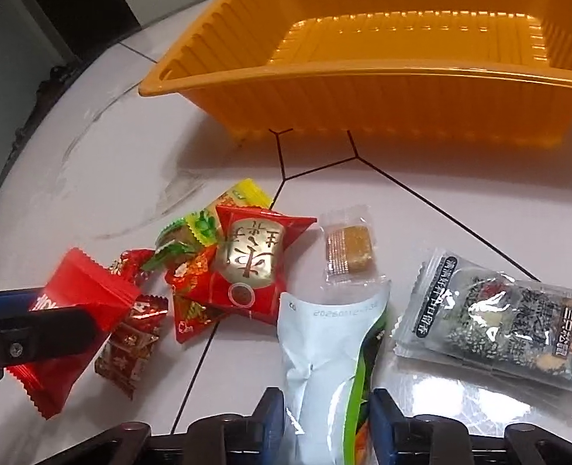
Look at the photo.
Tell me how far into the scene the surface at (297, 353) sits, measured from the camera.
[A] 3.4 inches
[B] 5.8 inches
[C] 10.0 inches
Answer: B
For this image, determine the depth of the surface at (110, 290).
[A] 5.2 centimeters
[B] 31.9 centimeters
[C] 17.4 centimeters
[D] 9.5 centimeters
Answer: C
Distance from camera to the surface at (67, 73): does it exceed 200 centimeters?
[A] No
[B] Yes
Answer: B
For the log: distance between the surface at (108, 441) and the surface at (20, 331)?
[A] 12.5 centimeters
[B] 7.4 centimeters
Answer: B
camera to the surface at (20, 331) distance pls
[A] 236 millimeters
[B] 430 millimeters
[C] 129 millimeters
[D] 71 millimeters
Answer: C
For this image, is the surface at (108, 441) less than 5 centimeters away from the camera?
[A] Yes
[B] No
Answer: B
